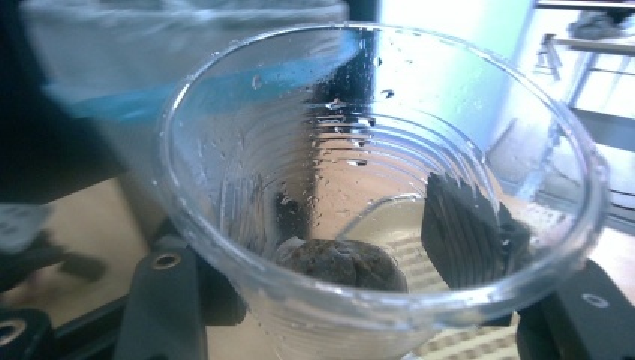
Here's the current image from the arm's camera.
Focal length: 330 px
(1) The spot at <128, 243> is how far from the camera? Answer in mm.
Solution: Roughly 416 millimeters.
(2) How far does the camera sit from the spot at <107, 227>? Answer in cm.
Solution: Roughly 44.1 centimeters.
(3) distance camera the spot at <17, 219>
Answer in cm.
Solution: Roughly 31.0 centimeters.
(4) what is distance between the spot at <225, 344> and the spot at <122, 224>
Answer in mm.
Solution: Roughly 256 millimeters.
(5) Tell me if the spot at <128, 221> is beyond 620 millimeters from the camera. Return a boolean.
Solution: False
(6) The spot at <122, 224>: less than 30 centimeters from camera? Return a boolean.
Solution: False
